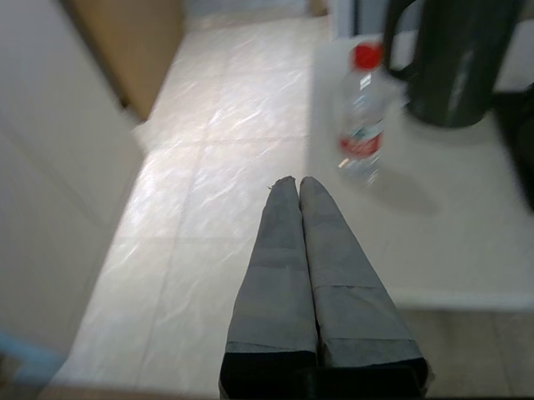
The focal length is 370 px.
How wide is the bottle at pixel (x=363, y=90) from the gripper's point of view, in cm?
about 6.2 cm
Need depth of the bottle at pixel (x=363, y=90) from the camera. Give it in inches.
about 18.1 in
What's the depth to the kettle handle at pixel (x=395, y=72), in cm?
about 57.0 cm
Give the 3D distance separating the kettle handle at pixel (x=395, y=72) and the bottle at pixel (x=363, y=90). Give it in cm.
about 15.1 cm
